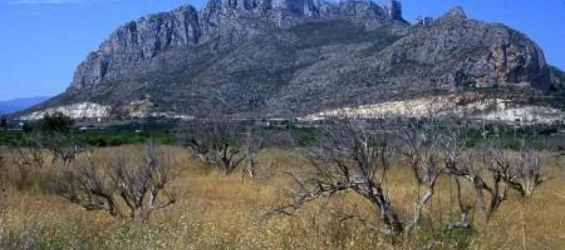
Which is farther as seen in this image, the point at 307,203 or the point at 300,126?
the point at 300,126

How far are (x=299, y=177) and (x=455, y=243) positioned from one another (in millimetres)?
10702

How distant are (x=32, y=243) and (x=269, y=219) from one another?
4.19 meters

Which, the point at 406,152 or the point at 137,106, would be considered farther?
the point at 137,106

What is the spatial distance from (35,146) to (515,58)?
47.2 m

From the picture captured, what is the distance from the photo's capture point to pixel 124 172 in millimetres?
15844

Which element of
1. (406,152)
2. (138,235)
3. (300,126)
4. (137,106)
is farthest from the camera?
(137,106)

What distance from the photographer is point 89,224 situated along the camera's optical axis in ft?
37.4

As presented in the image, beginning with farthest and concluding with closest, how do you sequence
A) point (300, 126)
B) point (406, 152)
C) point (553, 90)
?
1. point (553, 90)
2. point (300, 126)
3. point (406, 152)

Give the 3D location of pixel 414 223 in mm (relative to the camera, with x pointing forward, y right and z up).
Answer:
(9070, 1717, -1278)

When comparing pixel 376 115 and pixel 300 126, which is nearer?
pixel 376 115

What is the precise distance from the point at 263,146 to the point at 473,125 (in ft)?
75.9

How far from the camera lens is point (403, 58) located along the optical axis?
228 ft

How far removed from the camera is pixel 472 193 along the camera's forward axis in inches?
706

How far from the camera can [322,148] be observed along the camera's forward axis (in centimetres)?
972

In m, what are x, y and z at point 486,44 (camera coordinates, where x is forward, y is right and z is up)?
(67.00, 19.54, 7.69)

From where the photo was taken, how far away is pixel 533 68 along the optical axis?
222 feet

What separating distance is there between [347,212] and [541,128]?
19862mm

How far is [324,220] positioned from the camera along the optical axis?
31.9ft

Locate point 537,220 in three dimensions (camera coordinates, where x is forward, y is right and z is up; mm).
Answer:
(13938, 5087, -1905)

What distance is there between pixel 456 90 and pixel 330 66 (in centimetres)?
2263

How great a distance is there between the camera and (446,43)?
224 feet

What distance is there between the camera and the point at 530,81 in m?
67.0
